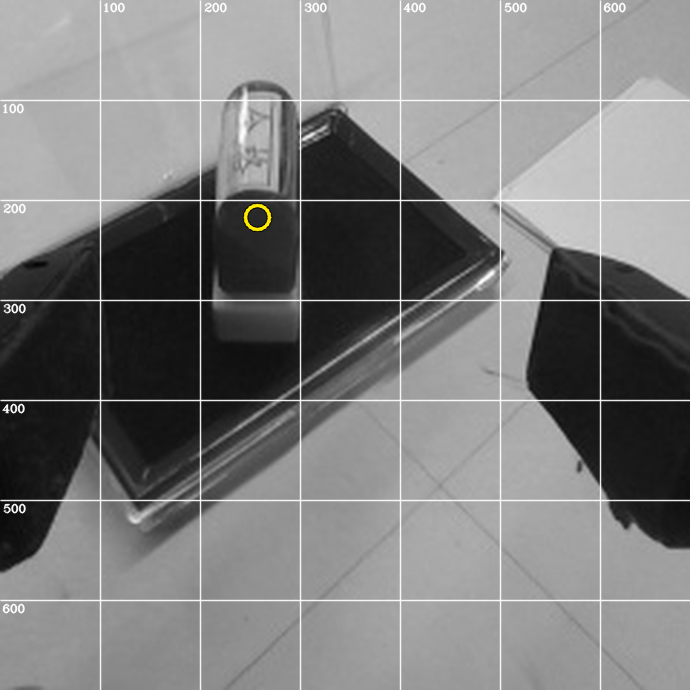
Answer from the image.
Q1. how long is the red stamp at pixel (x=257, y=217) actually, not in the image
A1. About 6.7 cm.

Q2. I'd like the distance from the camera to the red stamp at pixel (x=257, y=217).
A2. About 14.0 cm.

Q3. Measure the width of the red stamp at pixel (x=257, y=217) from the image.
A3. About 1.9 cm.

